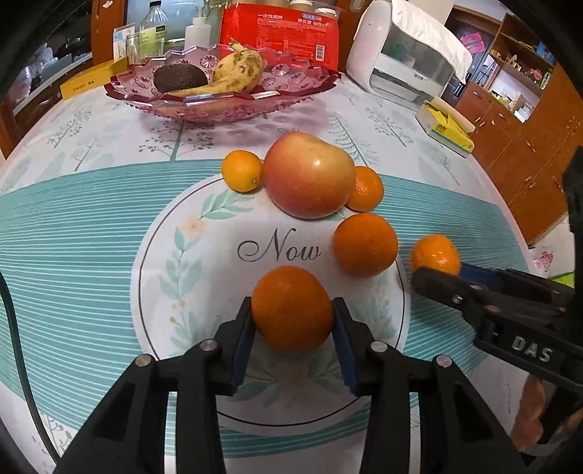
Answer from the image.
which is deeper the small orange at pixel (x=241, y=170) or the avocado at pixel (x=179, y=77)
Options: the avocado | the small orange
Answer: the avocado
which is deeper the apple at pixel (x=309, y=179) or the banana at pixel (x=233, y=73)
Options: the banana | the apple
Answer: the banana
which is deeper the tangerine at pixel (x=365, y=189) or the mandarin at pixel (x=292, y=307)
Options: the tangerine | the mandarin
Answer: the tangerine
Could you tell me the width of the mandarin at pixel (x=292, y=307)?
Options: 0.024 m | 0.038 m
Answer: 0.038 m
